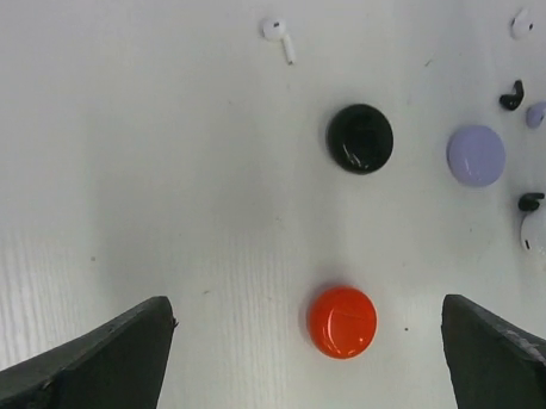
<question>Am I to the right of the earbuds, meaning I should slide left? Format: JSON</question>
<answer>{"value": false}</answer>
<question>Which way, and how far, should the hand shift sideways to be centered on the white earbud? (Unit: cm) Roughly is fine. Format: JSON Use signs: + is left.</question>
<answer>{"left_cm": 2}</answer>
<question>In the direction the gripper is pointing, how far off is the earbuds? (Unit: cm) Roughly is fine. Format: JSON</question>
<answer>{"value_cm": 26}</answer>
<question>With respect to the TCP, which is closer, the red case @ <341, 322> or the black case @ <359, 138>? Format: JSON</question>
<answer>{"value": "red case"}</answer>
